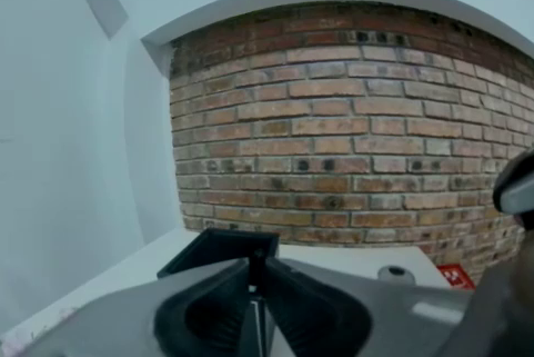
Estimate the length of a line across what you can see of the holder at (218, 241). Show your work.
Real size ≈ 10.1 cm
Edge pixels: (178, 254), (278, 235)
Size in the image = √((278 - 178)² + (254 - 235)²) = 102 px
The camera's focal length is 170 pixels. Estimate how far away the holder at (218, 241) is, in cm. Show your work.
Distance from the camera = focal length × real size / size in the image = 170 × 10.1 / 102 = 16.8 cm
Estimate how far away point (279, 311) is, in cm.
8.0
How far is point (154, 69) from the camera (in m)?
0.520
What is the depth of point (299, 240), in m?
0.531
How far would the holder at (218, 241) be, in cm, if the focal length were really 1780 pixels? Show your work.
Distance from the camera = focal length × real size / size in the image = 1780 × 10.1 / 102 = 176.3 cm
